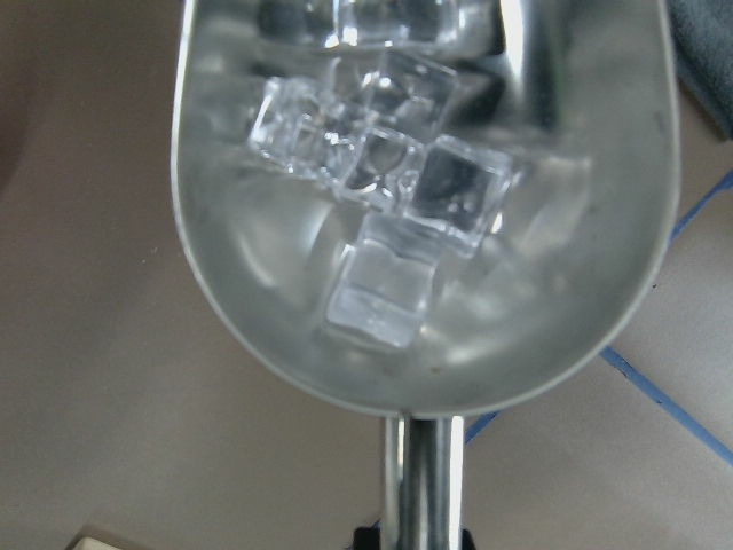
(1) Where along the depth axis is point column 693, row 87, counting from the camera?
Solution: 31.3 centimeters
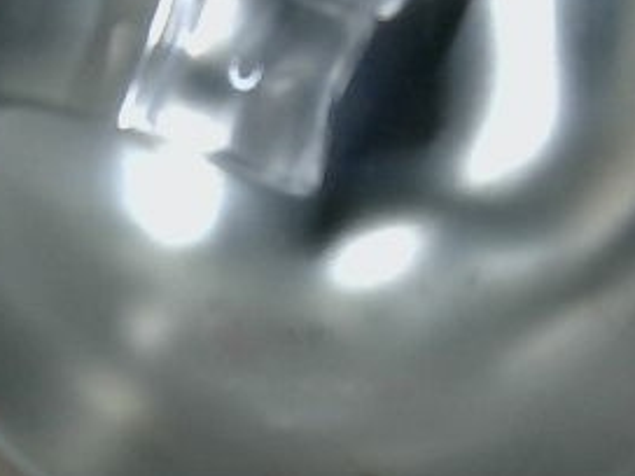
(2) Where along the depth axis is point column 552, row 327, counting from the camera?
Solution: 17.4 centimeters
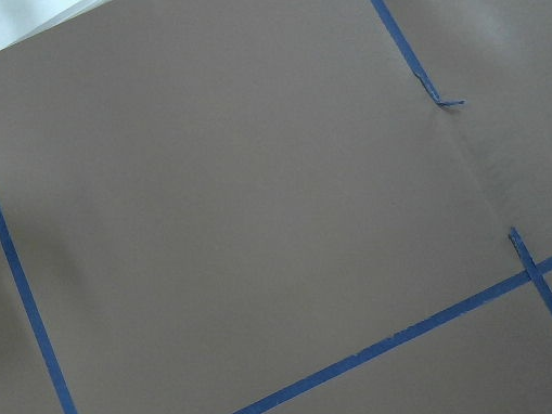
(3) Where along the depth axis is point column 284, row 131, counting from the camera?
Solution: 45.7 centimeters
